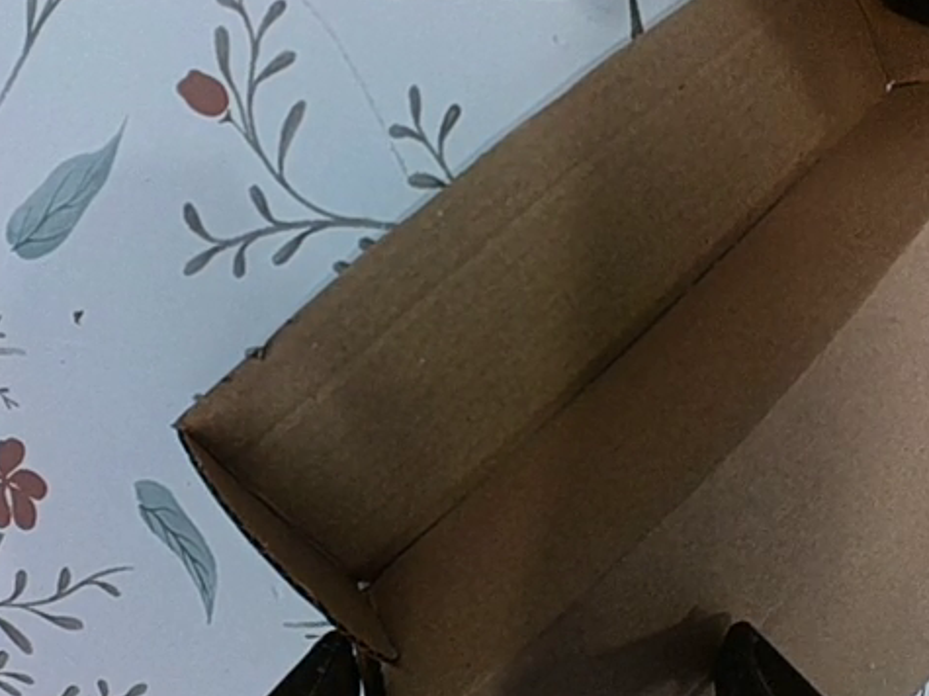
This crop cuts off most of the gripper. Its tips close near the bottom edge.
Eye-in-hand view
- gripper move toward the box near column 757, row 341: right by 3.6 cm, up by 4.0 cm, forward by 3.1 cm
